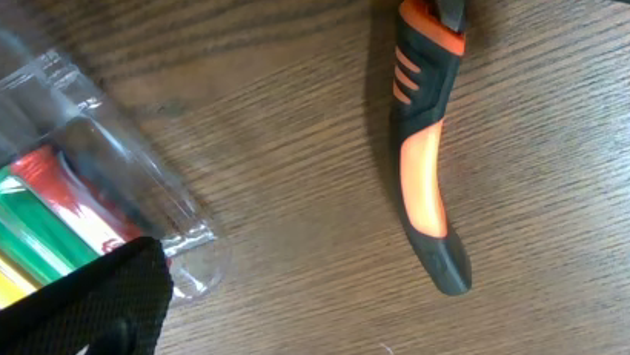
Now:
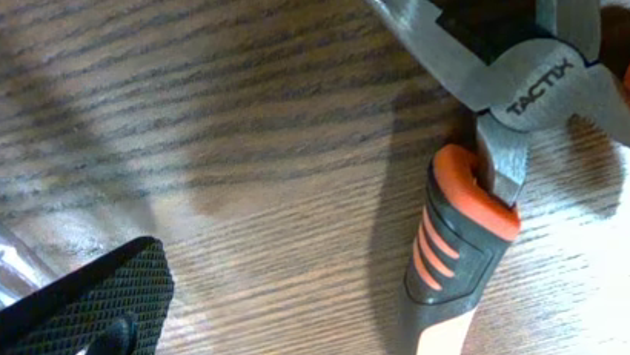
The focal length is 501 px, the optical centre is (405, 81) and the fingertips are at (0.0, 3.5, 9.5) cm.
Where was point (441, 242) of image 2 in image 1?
[408, 62]
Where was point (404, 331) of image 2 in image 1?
[391, 154]
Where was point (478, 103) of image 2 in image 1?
out of view
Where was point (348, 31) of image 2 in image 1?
out of view
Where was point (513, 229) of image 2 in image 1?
[458, 43]
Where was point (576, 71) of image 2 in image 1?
out of view
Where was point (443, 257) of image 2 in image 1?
[410, 74]
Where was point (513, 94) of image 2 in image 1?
out of view
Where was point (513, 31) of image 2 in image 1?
out of view
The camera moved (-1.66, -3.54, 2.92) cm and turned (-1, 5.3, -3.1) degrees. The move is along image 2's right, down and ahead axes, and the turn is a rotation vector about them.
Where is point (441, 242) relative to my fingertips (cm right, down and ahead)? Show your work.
Match in image 1: (408, 62)
Lens distortion: small
With the camera's turn undone = (408, 62) rotated by (1, -5.3, 3.1) degrees = (363, 52)
Shift in y = 52 - 242 = -190 px
Pixels from centre = 52 - 81 = -29 px
Depth = (focal length * move down - pixels from centre * move ahead) / shift = (501 * (-3.54) - (-29) * 2.92) / (-190) = (-1773.54 - (-84.68)) / (-190) = -1688.86 / (-190) = 8.9 cm
Right of the camera = (x - centre x) * depth / focal length = (441 - 405) * 8.9 / 501 = 0.6 cm
Down from the camera = (y - centre y) * depth / focal length = (242 - 81) * 8.9 / 501 = 2.9 cm
From the fingertips = (right, down, depth) - fingertips = (0.6, 2.9, 8.9) - (0.0, 3.5, 9.5) = (0.6, -0.6, -0.6) cm
Would closing now pinch that exact spot? yes
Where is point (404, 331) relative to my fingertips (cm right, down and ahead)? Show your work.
Match in image 1: (391, 154)
Lens distortion: small
With the camera's turn undone = (391, 154) rotated by (1, -5.3, 3.1) degrees = (341, 143)
Shift in y = 143 - 331 = -188 px
Pixels from centre = 143 - 81 = 62 px
Depth = (focal length * move down - pixels from centre * move ahead) / shift = (501 * (-3.54) - 62 * 2.92) / (-188) = (-1773.54 - 181.04) / (-188) = -1954.58 / (-188) = 10.4 cm
Right of the camera = (x - centre x) * depth / focal length = (404 - 405) * 10.4 / 501 = 0.0 cm
Down from the camera = (y - centre y) * depth / focal length = (331 - 81) * 10.4 / 501 = 5.2 cm
From the fingertips = (right, down, depth) - fingertips = (0.0, 5.2, 10.4) - (0.0, 3.5, 9.5) = (0.0, 1.7, 0.9) cm
Would closing now pinch that exact spot? no
